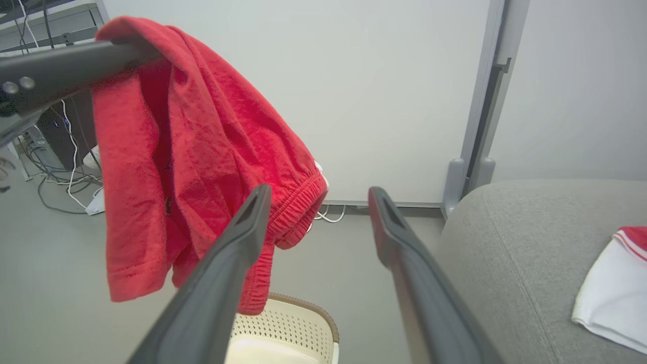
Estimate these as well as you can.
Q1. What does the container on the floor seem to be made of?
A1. It seems to be made of plastic.

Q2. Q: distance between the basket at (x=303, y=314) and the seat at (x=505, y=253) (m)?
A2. about 0.357 meters

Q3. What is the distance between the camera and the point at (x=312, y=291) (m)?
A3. about 0.659 meters

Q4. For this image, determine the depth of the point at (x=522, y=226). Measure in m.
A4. about 0.324 meters

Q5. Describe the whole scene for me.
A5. A piece of clothing hangs over a dark arm above a light container on a grey floor, with gripper fingers in the foreground. A grey upholstered piece of furniture stands on the right with some fabric lying on it. Pale panels fill the background, and cables lie loose on the floor at the left.

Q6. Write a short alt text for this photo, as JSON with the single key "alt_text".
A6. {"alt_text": "Gripper view of a red garment draped over a dark arm, with a cream basket below and a grey sofa to the right"}

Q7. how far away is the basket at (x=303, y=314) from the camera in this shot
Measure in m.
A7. about 0.474 meters

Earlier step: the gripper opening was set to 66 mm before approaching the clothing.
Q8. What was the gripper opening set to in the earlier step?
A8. 66 mm

